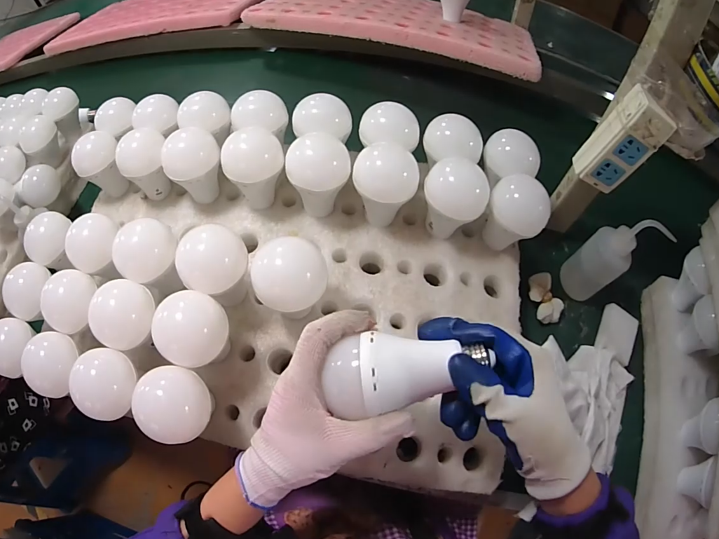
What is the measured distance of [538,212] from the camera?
36.8 cm

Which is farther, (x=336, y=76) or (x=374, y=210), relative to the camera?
(x=336, y=76)

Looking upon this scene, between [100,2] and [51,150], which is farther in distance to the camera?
[100,2]

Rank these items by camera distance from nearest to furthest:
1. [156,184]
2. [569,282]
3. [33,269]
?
[33,269], [156,184], [569,282]

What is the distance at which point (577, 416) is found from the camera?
0.386m

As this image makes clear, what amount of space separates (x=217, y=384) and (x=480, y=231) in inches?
13.11

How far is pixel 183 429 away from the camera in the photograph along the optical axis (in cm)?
26.6

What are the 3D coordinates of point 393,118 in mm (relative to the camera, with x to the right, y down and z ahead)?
(42, -162, 400)

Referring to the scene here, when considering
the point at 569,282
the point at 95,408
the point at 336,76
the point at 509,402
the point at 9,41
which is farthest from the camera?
the point at 9,41

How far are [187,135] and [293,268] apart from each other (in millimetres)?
207

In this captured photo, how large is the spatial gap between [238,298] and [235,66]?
0.569m

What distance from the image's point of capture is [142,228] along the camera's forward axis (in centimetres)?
32.9

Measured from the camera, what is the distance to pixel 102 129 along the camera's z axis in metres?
0.399

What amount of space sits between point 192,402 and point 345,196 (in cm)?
29.0

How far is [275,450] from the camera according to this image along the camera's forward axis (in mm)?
231

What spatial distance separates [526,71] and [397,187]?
14.88 inches

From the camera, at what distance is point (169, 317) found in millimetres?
289

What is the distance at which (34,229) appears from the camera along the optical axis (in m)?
0.323

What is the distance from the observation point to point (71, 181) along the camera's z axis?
1.663ft

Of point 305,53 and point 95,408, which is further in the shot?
point 305,53

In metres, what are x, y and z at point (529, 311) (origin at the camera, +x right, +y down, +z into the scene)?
(0.223, 0.048, 0.470)

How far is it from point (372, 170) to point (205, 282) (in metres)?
0.187

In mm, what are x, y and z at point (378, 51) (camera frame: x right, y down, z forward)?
(51, -384, 614)
